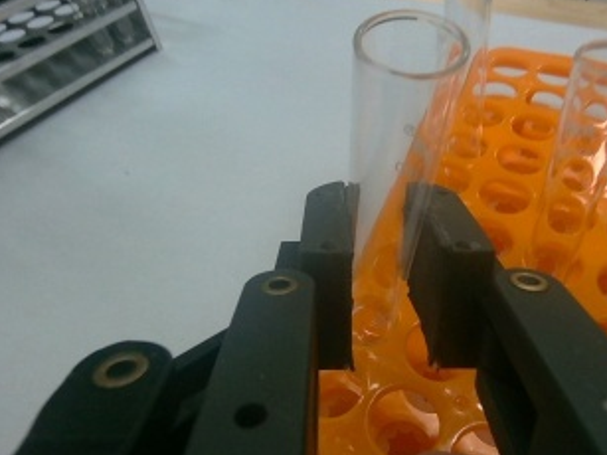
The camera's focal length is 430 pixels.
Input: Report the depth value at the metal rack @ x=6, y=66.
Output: 297 millimetres
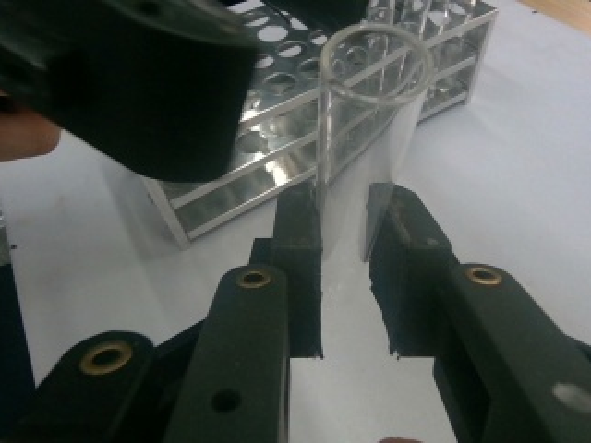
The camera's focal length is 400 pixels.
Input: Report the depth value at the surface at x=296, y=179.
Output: 262 millimetres
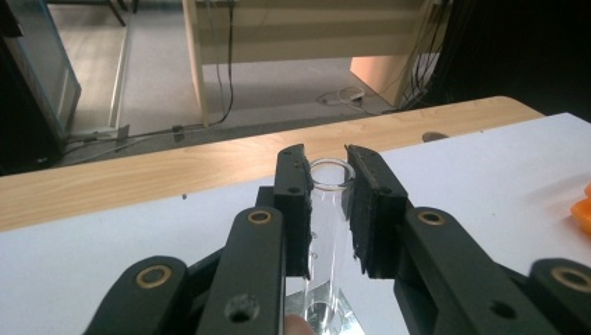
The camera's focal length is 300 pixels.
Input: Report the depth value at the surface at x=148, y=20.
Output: 2906 millimetres
